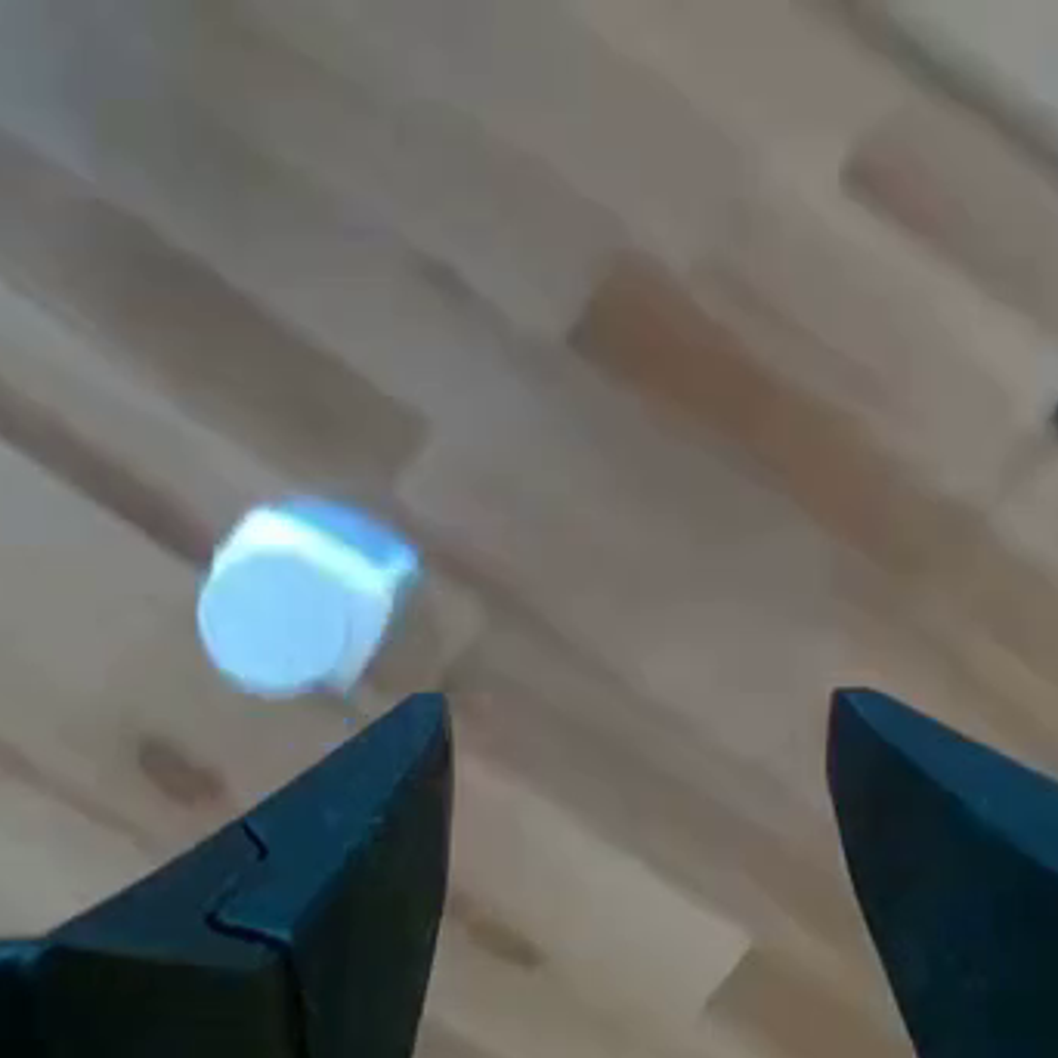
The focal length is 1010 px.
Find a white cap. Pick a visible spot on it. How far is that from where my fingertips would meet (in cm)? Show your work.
Where the fingertips would meet: pixel (656, 732), depth ≈ 10.9 cm
White cap: pixel (310, 573), depth ≈ 25.7 cm
Forward = object depth - fingertip depth = 25.7 - 10.9 = 14.8 cm
Right of the fingertips ≈ -7.4 cm
Down from the fingertips ≈ -1.5 cm
Straight-line distance = √(forward² + right² + down²) = √(14.8² + (-7.4)² + (-1.5)²) = 16.6 cm
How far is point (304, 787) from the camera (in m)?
0.080
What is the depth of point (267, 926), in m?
0.059
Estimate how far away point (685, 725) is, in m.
0.346
